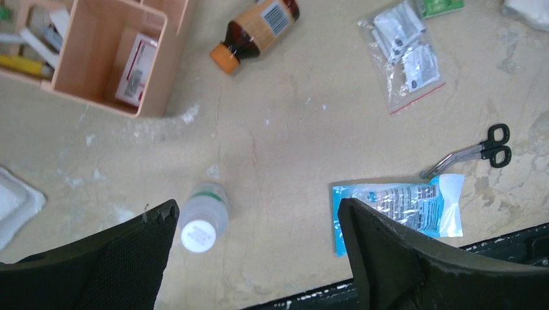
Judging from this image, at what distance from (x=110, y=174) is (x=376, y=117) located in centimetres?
31.8

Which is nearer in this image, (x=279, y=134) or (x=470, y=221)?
(x=279, y=134)

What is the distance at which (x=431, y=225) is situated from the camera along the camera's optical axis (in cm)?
36.6

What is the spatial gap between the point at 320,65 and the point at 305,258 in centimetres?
24.1

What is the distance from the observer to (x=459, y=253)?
0.257ft

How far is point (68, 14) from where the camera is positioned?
25.1cm

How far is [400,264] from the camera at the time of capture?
90mm

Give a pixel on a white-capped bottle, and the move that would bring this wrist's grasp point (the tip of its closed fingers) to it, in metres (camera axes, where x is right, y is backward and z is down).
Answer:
(202, 219), offset (-0.054, -0.078, 0.026)

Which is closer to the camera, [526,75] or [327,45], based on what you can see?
[327,45]

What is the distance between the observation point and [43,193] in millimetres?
289

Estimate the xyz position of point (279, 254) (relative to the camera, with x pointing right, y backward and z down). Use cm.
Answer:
(0.1, -34.8, 12.1)

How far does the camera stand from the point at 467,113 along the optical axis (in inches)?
14.74

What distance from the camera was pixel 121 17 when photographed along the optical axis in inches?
9.80

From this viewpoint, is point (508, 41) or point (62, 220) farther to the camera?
point (508, 41)

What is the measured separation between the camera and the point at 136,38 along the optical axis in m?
0.273

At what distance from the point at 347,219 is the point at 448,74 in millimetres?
320

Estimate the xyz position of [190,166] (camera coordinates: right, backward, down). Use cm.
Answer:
(-10.0, -31.5, 1.0)

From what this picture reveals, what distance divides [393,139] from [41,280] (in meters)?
0.362
